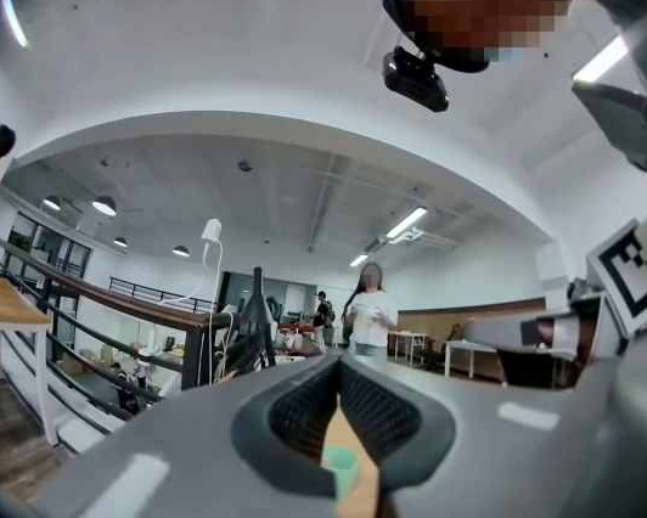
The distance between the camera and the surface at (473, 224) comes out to 3.17 m.
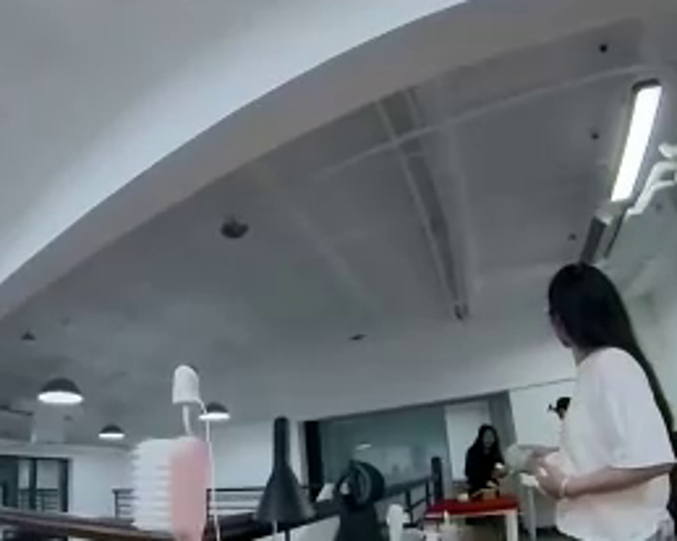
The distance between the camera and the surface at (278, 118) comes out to 1.25 m.
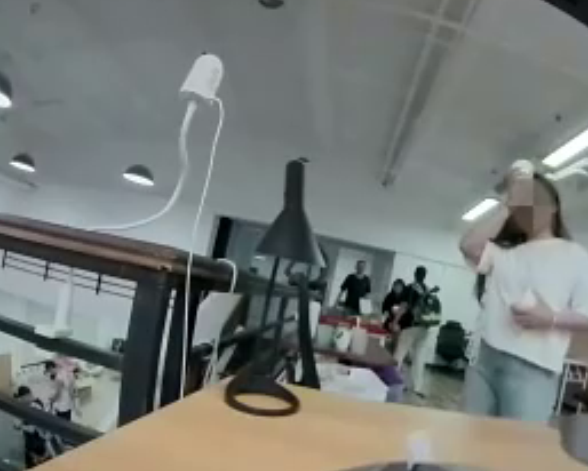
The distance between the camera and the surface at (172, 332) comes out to 0.73 m.
